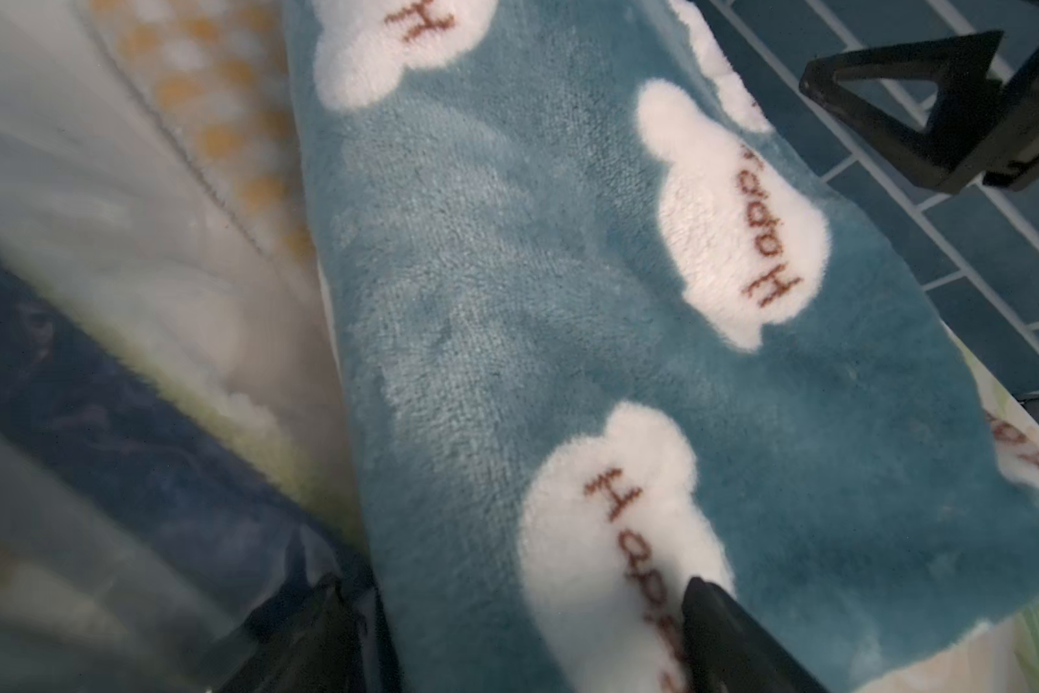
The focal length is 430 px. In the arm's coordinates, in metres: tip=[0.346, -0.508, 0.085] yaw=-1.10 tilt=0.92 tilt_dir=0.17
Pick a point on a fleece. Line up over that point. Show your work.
Fleece: at (661, 385)
Going straight down, the gripper lands at: (518, 584)
Gap right in the image ~ 0.035 m
Gap up in the image ~ 0.042 m
Image right, in the arm's axes = (cos(yaw), sin(yaw)) = (cos(-1.10), sin(-1.10)) = (0.454, -0.891)
Image up, in the arm's axes = (-sin(yaw), cos(yaw)) = (0.891, 0.454)
Move = gap right * image right + gap up * image up = 0.035 * (0.454, -0.891) + 0.042 * (0.891, 0.454) = (0.053, -0.012) m
Goal = tip + move = (0.346, -0.508) + (0.053, -0.012) = (0.399, -0.520) m
Length of the move = sqrt(0.053**2 + (-0.012)**2) = 0.054 m
Lined up before moving (within 0.02 m)? 0.054 >= 0.02, so no
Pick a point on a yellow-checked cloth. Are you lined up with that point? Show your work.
Yellow-checked cloth: at (185, 22)
Going straight down, the gripper lands at: (518, 584)
Gap right in the image ~ -0.117 m
Gap up in the image ~ 0.178 m
Image right, in the arm's axes = (cos(yaw), sin(yaw)) = (cos(-1.10), sin(-1.10)) = (0.454, -0.891)
Image up, in the arm's axes = (-sin(yaw), cos(yaw)) = (0.891, 0.454)
Move = gap right * image right + gap up * image up = -0.117 * (0.454, -0.891) + 0.178 * (0.891, 0.454) = (0.105, 0.185) m
Goal = tip + move = (0.346, -0.508) + (0.105, 0.185) = (0.451, -0.323) m
Length of the move = sqrt(0.105**2 + 0.185**2) = 0.213 m
Lined up (within 0.02 m)? 0.213 >= 0.02, so no
